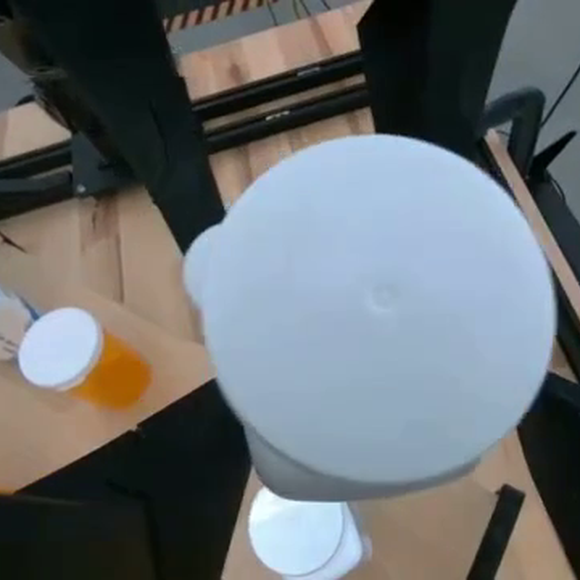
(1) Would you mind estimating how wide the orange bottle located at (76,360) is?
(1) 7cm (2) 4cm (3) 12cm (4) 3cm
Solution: 2
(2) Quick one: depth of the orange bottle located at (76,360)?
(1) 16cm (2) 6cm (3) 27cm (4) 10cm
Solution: 3
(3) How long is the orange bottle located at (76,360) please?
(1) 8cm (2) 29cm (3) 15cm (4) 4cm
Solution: 1
